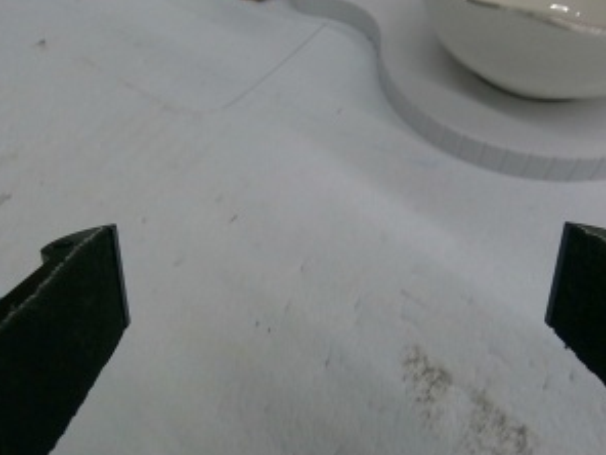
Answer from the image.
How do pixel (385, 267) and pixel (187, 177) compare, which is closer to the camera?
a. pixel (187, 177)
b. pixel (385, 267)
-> b. pixel (385, 267)
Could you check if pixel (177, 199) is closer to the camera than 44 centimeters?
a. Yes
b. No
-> a. Yes
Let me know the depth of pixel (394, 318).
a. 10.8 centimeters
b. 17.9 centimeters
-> b. 17.9 centimeters
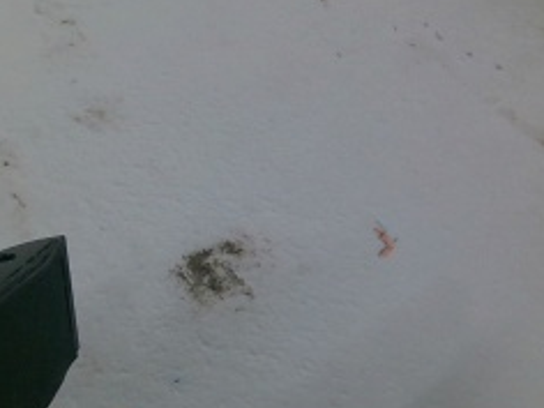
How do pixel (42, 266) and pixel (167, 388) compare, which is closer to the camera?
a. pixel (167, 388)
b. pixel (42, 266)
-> b. pixel (42, 266)
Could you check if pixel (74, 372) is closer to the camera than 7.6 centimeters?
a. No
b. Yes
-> a. No
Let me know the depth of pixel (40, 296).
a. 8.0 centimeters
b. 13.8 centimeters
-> a. 8.0 centimeters
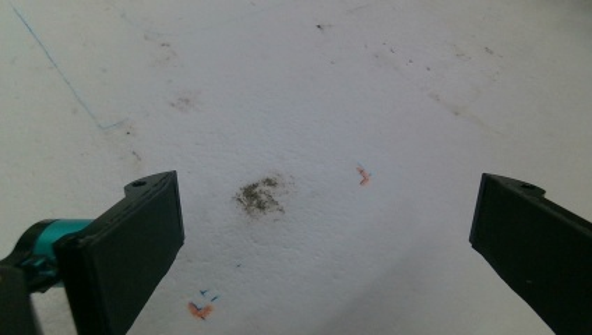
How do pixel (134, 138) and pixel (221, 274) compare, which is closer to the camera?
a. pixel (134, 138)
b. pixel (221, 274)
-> b. pixel (221, 274)
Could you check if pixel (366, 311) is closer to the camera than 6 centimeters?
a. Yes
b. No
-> b. No
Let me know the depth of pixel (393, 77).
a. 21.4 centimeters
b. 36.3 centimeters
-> a. 21.4 centimeters
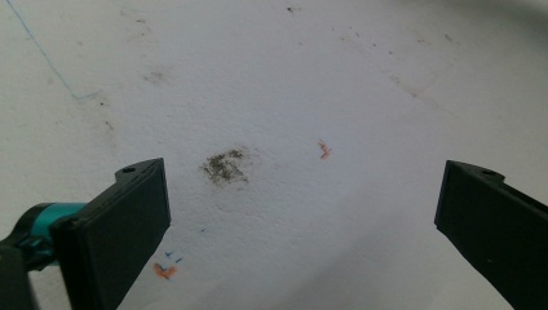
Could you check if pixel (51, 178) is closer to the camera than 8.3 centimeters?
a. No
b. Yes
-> a. No
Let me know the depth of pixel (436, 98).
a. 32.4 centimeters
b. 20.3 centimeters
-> b. 20.3 centimeters
